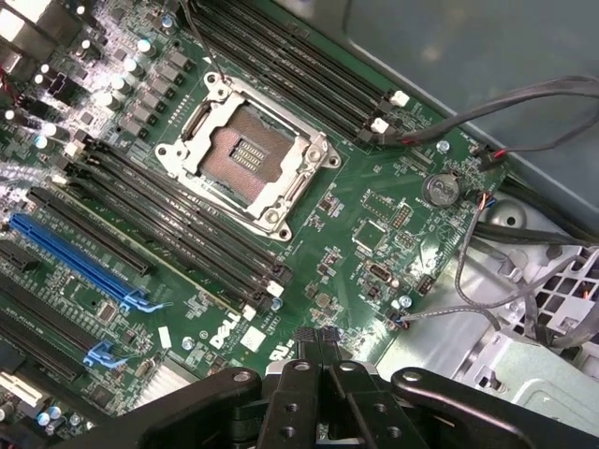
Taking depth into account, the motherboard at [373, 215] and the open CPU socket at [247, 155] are 0.089 meters apart.
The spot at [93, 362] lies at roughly 0.222 meters from the camera.
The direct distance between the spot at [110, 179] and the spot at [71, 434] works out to 0.169 meters.
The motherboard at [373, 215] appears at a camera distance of 0.235 meters.
